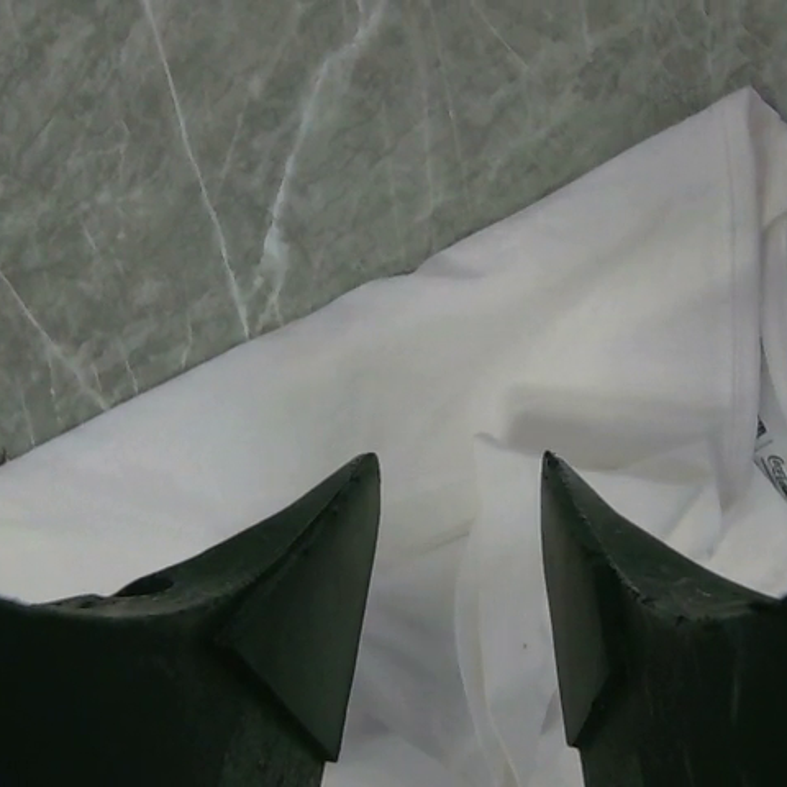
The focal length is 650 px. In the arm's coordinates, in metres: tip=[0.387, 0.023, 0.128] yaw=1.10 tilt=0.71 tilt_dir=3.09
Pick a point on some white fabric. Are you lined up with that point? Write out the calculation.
White fabric: at (589, 328)
Spot straight below the gripper: (566, 371)
Offset right in the picture ≈ 0.008 m
Offset up in the picture ≈ 0.017 m
Picture right, in the arm's axes = (cos(yaw), sin(yaw)) = (cos(1.10), sin(1.10)) = (0.454, 0.891)
Picture up, in the arm's axes = (-sin(yaw), cos(yaw)) = (-0.891, 0.454)
Move = offset right * picture right + offset up * picture up = 0.008 * (0.454, 0.891) + 0.017 * (-0.891, 0.454) = (-0.012, 0.015) m
Goal = tip + move = (0.387, 0.023) + (-0.012, 0.015) = (0.375, 0.038) m
Length of the move = sqrt((-0.012)^2 + 0.015^2) = 0.019 m
Lined up (within 0.02 m)? 0.019 < 0.02, so yes
